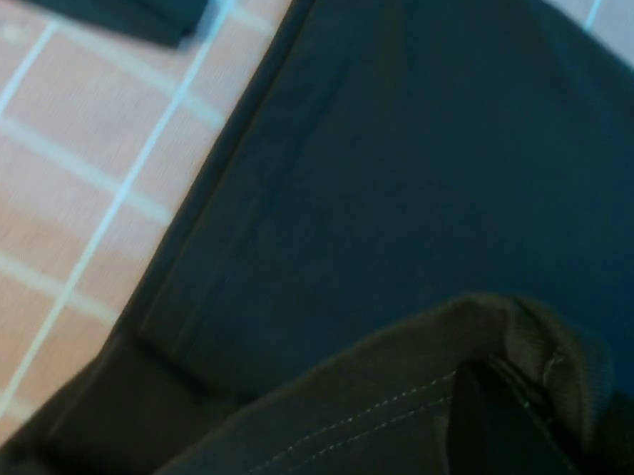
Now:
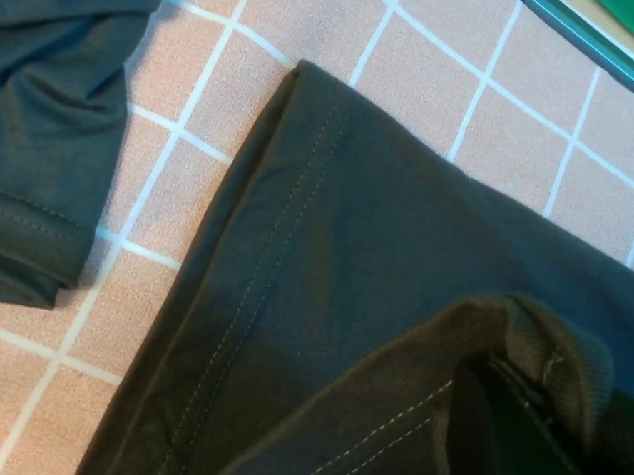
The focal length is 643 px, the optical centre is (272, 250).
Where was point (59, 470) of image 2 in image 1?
[177, 184]
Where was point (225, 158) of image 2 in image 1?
out of view
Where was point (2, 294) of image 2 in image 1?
[138, 34]
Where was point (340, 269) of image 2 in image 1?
[405, 53]
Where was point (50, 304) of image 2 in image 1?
[175, 46]
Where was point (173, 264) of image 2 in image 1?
[268, 32]
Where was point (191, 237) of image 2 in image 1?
[284, 10]
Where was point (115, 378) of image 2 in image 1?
[221, 118]
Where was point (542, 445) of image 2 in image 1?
on the gripper
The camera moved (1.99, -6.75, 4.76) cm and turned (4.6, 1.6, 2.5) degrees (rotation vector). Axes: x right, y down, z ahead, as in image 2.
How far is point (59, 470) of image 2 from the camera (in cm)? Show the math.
Match in image 1: (177, 184)
Lens distortion: small
Without the rotation = (177, 184) rotated by (-4.6, -1.6, -2.5) degrees = (157, 240)
Shift in y = 240 - 470 = -230 px
Pixels from centre = 240 - 250 = -10 px
Depth = (focal length * move down - pixels from centre * move ahead) / shift = (643 * (-6.75) - (-10) * 4.76) / (-230) = (-4340.25 - (-47.6)) / (-230) = -4292.65 / (-230) = 18.7 cm
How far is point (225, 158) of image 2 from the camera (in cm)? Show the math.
Match in image 1: out of view, so can't triangulate
Depth ~ 21.2 cm
